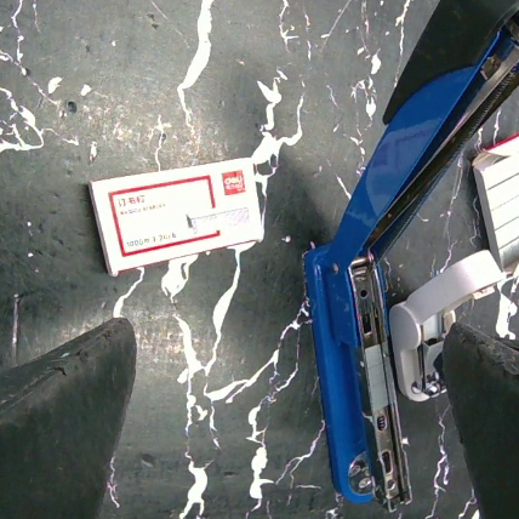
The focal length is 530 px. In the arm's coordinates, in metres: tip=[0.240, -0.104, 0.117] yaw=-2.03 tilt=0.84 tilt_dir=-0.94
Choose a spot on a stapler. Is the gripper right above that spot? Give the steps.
Stapler: at (485, 38)
Going straight down, the gripper lands at: (184, 278)
Gap right in the picture ≈ 0.051 m
Gap up in the picture ≈ 0.081 m
Picture right, in the arm's axes = (cos(yaw), sin(yaw)) = (cos(-2.03), sin(-2.03)) = (-0.443, -0.896)
Picture up, in the arm's axes = (-sin(yaw), cos(yaw)) = (0.896, -0.443)
Move = gap right × picture right + gap up × picture up = 0.051 × (-0.443, -0.896) + 0.081 × (0.896, -0.443) = (0.050, -0.082) m
Goal = tip + move = (0.240, -0.104) + (0.050, -0.082) = (0.290, -0.186) m
Distance to move = √(0.050² + (-0.082)²) = 0.096 m
Lined up (within 0.02 m)? 0.096 ≥ 0.02, so no
